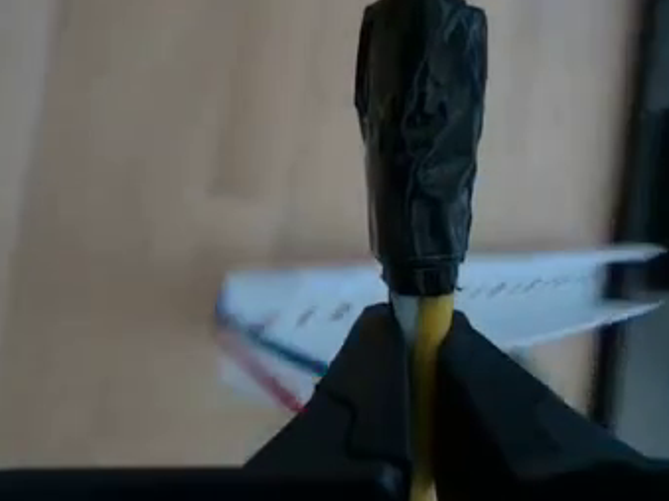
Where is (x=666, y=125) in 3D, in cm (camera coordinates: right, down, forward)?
(33.5, -12.7, 63.9)

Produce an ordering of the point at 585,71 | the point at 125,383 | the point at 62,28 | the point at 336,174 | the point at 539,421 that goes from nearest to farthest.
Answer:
the point at 539,421 < the point at 62,28 < the point at 125,383 < the point at 336,174 < the point at 585,71

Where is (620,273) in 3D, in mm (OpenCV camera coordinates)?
(269, 21, 599)

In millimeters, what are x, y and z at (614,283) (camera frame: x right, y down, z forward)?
(262, 30, 596)

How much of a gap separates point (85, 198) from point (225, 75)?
0.096 m

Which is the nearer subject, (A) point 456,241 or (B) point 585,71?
(A) point 456,241

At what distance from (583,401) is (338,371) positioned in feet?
1.852

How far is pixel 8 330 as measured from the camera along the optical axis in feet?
0.928

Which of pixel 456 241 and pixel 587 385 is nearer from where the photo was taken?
pixel 456 241

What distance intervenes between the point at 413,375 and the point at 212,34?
281mm

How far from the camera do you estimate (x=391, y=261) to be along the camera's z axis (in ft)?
0.306

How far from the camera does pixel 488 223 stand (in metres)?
0.479

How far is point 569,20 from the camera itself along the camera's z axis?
52.0cm

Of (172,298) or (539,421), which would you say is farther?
(172,298)

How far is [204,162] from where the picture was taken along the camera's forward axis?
332 millimetres

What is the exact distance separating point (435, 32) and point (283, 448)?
5.8 centimetres

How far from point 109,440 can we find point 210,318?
0.077m

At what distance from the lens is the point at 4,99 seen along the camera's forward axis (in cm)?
27.2

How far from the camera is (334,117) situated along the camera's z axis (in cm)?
38.1

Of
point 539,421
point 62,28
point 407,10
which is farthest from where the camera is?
point 62,28

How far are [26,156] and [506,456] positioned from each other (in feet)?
0.894

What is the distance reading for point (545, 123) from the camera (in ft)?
1.679

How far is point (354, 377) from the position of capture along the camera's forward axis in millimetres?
79
